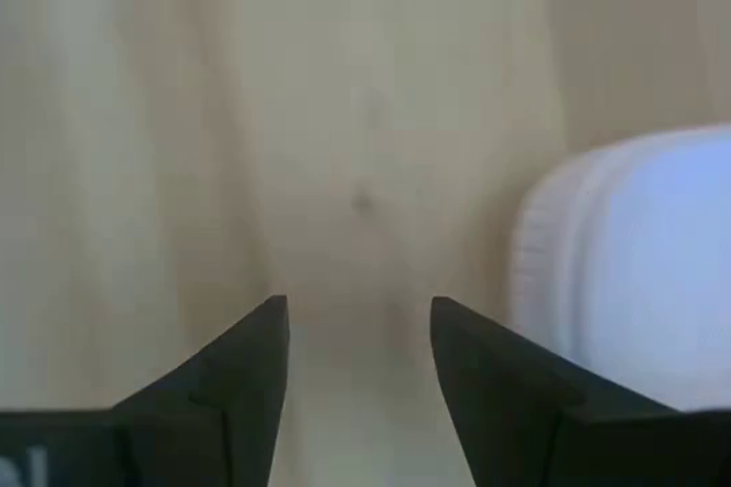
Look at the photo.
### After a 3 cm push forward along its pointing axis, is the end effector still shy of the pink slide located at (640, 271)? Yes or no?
No.

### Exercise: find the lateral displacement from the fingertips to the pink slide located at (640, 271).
Right: 2.9 in.

